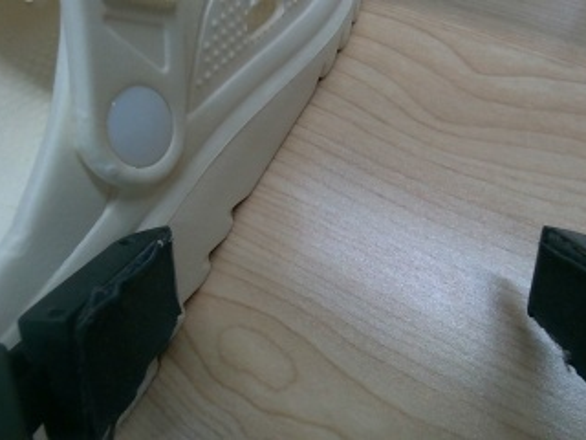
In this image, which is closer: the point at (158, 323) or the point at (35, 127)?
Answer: point at (158, 323)
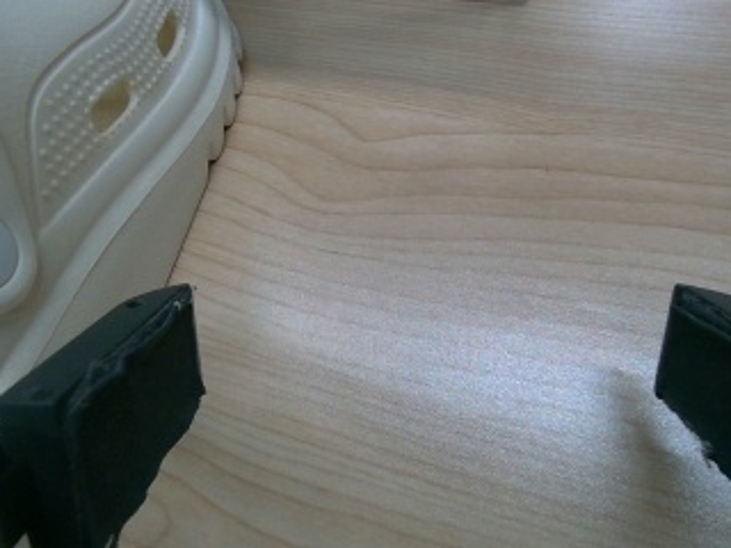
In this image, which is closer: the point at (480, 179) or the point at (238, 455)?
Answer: point at (238, 455)
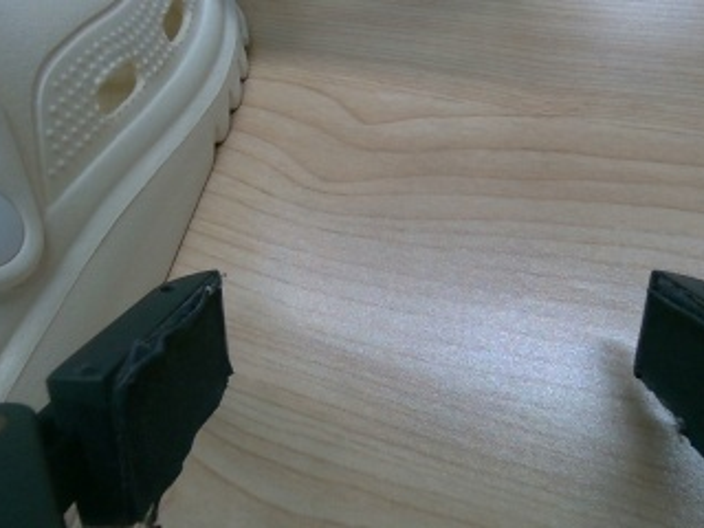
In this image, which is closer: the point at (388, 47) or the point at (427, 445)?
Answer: point at (427, 445)
